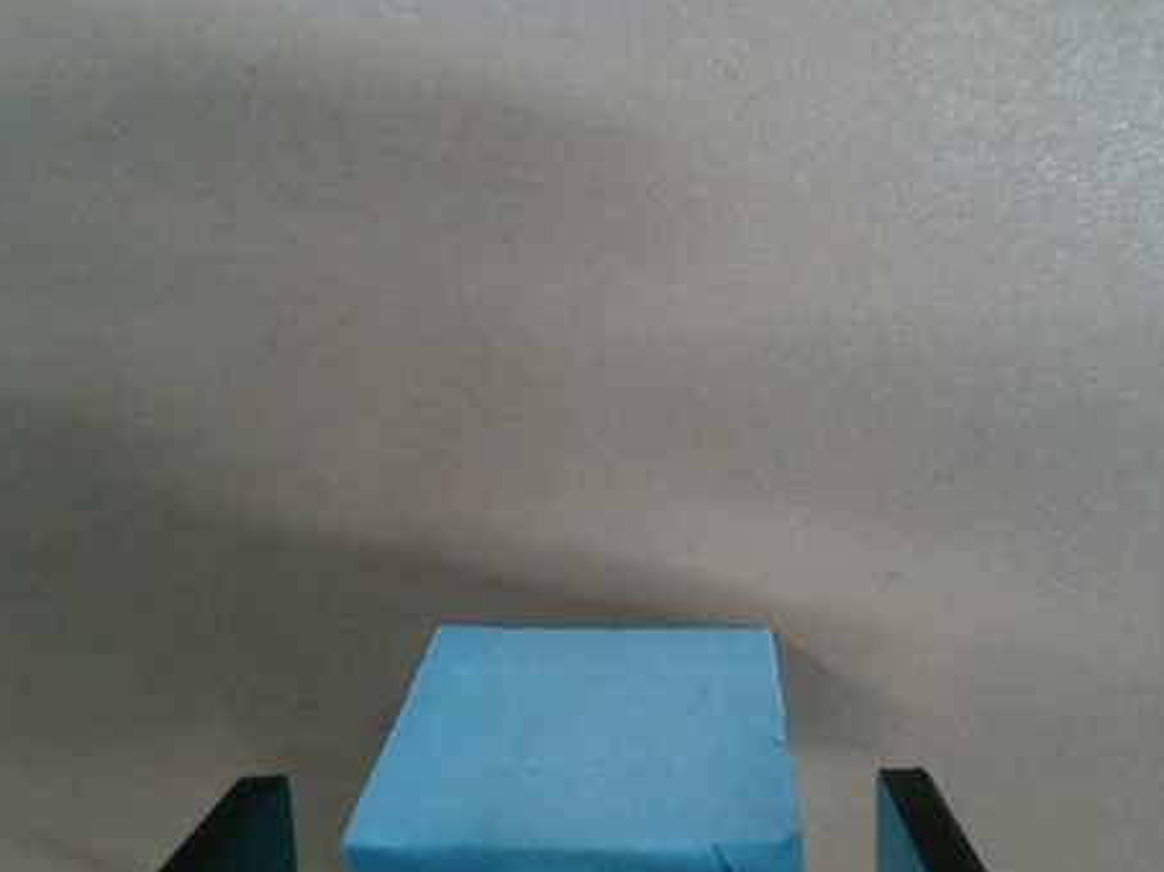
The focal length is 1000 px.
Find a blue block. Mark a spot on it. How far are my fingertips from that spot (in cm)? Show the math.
Where the fingertips would meet: pixel (587, 793), depth ≈ 16.4 cm
Blue block: pixel (575, 837), depth ≈ 12.5 cm
Ahead = object depth − fingertip depth = 12.5 − 16.4 = -3.9 cm
Right of the fingertips ≈ 0.1 cm
Down from the fingertips ≈ -0.8 cm
Straight-line distance = √(ahead² + right² + down²) = √((-3.9)² + 0.1² + (-0.8)²) = 4.0 cm
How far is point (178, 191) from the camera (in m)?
0.159
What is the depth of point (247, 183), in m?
0.159
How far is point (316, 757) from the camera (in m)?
0.188
